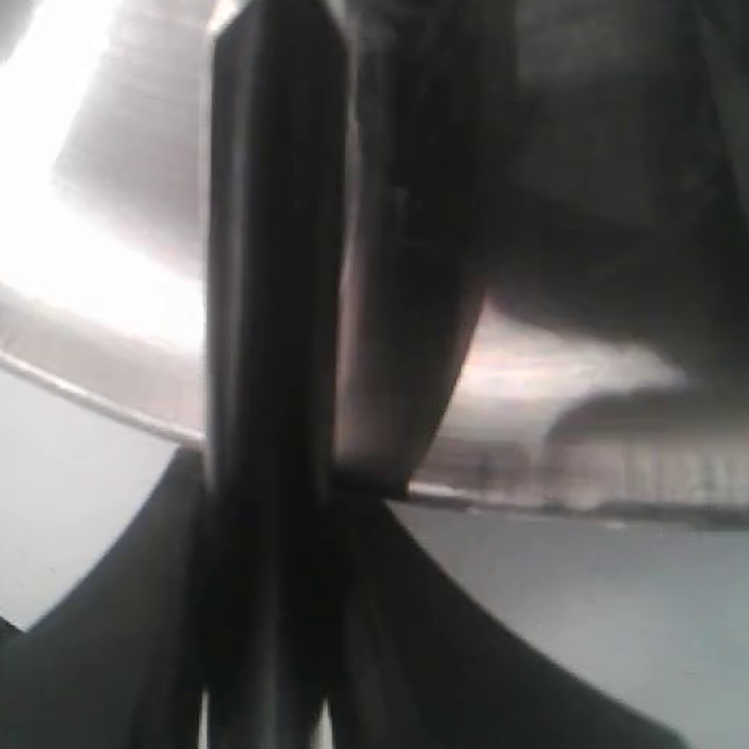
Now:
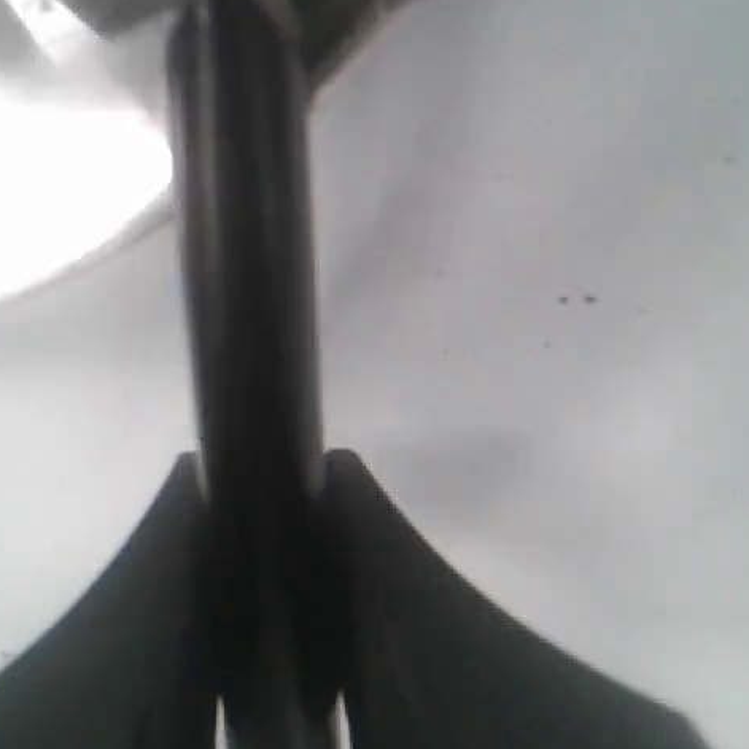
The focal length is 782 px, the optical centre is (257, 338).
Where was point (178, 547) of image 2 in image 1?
on the gripper
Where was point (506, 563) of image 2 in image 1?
out of view
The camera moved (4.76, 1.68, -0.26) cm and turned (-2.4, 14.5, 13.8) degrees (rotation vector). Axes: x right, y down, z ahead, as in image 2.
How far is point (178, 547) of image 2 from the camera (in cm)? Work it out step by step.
Match in image 1: it moves with the camera, so can't triangulate
Depth ≈ 8.4 cm
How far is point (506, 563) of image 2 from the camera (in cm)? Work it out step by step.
Match in image 1: out of view, so can't triangulate
Depth ≈ 14.7 cm
